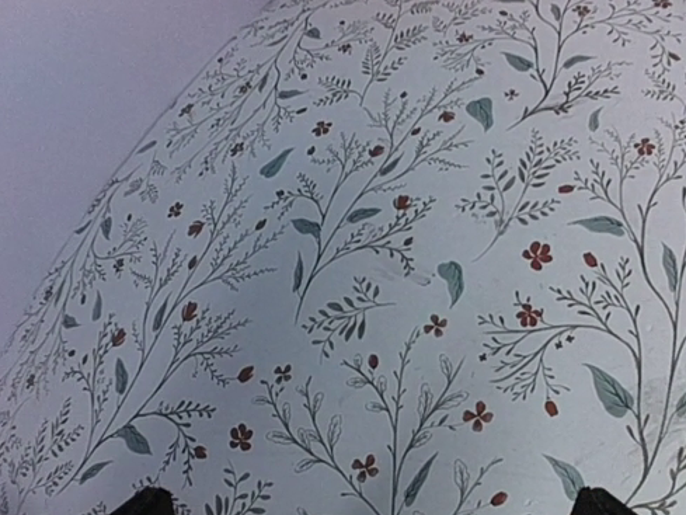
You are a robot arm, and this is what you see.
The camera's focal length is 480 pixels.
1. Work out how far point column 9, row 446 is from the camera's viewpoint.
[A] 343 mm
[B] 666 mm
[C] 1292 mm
[A]
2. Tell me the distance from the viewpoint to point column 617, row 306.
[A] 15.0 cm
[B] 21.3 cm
[B]
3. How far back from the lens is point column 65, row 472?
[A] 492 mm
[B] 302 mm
[B]
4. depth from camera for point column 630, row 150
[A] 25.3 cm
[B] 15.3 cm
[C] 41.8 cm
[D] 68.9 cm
[A]
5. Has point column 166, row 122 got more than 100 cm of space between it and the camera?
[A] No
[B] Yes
[A]
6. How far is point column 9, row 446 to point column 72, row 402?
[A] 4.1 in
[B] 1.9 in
[A]
